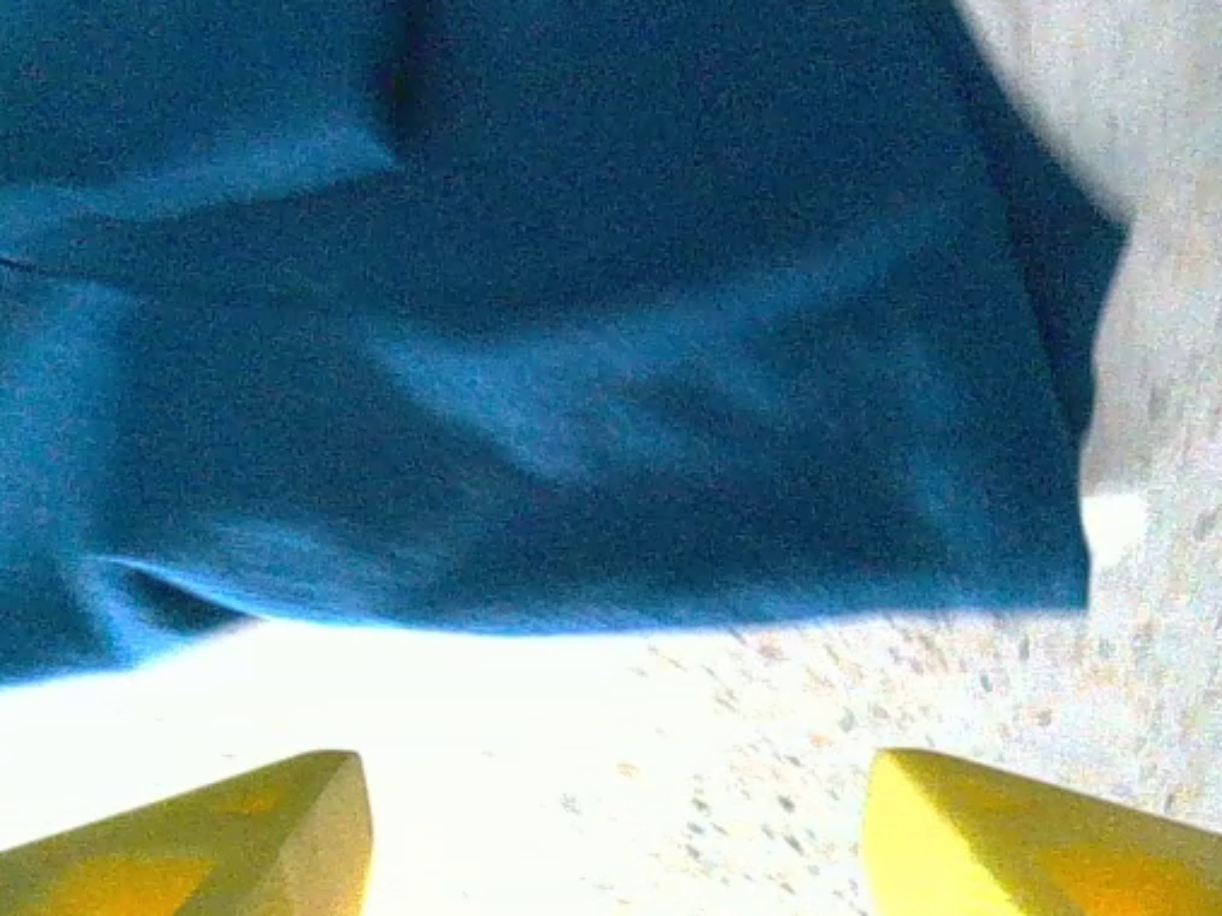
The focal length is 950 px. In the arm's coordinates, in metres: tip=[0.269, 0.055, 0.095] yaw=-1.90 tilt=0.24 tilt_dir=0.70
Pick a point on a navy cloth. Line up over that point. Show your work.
Navy cloth: at (488, 244)
Going straight down, the gripper lands at: (701, 500)
Error right in the image ≈ -0.036 m
Error up in the image ≈ 0.044 m
Image right, in the arm's axes = (cos(yaw), sin(yaw)) = (cos(-1.90), sin(-1.90)) = (-0.323, -0.946)
Image up, in the arm's axes = (-sin(yaw), cos(yaw)) = (0.946, -0.323)
Move = error right × image right + error up × image up = -0.036 × (-0.323, -0.946) + 0.044 × (0.946, -0.323) = (0.053, 0.020) m
Goal = tip + move = (0.269, 0.055) + (0.053, 0.020) = (0.322, 0.075) m
Length of the move = √(0.053² + 0.020²) = 0.057 m
Lined up before moving (within 0.02 m)? 0.057 ≥ 0.02, so no
